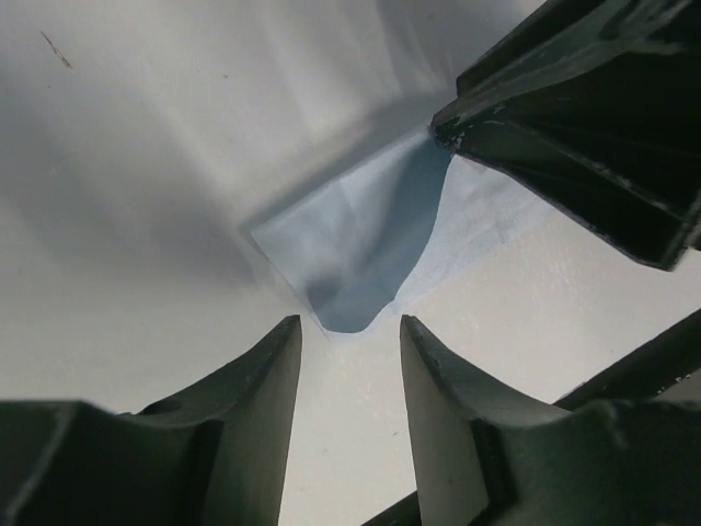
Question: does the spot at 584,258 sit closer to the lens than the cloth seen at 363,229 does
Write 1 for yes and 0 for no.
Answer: 0

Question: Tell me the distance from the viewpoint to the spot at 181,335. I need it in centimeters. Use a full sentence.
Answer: The spot at 181,335 sits 15.6 cm from the camera.

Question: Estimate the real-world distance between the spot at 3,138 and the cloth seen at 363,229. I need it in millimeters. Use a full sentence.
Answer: A string stretched from the spot at 3,138 to the cloth seen at 363,229 would measure 114 mm.

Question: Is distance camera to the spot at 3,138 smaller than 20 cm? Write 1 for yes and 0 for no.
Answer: 1

